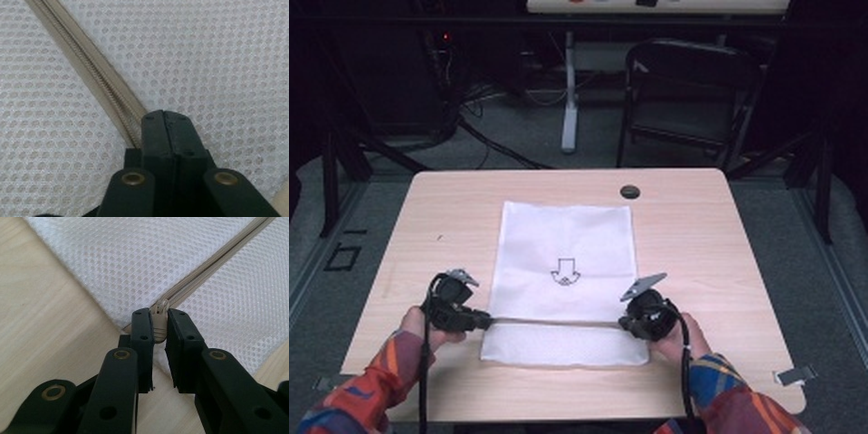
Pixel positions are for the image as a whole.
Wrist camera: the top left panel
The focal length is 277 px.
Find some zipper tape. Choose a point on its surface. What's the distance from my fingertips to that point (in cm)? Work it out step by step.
Where the fingertips would meet: at (161, 139), depth ≈ 11.2 cm
Zipper tape: at (79, 61), depth ≈ 12.4 cm
Forward = object depth − fingertip depth = 12.4 − 11.2 = 1.2 cm
Right of the fingertips ≈ -3.6 cm
Down from the fingertips ≈ -3.4 cm
Distance = √(forward² + right² + down²) = √(1.2² + (-3.6)² + (-3.4)²) = 5.1 cm
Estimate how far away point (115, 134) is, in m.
0.106
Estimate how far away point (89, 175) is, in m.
0.103
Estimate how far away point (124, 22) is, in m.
0.127
